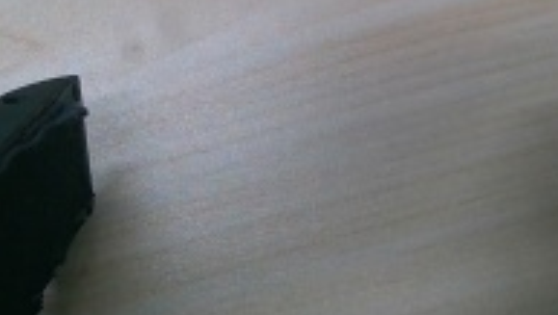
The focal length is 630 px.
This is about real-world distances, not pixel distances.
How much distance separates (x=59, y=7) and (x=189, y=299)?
6.2 cm

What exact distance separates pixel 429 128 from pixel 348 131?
1.4cm

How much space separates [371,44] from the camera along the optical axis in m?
0.117

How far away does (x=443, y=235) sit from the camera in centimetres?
10.5

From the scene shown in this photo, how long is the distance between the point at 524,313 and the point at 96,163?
7.4 centimetres

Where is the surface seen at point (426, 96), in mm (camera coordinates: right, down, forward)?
(27, -11, 113)

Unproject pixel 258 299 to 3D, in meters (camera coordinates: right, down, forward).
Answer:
(-0.003, 0.022, 0.101)

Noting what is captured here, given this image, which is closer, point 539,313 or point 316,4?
point 539,313

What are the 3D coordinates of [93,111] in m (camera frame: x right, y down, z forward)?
(-0.033, -0.009, 0.114)

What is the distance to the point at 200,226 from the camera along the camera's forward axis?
106mm

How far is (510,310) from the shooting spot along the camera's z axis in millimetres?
100

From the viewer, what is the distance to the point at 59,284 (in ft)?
0.337

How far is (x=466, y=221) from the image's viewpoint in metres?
0.105

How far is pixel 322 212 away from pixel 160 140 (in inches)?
1.22

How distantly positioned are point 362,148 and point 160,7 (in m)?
0.048

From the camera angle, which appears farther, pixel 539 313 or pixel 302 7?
pixel 302 7

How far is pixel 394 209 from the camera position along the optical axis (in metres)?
0.106

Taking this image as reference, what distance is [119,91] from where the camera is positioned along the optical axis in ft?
0.375

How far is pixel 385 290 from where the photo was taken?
0.102 meters

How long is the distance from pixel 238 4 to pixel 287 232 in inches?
1.81
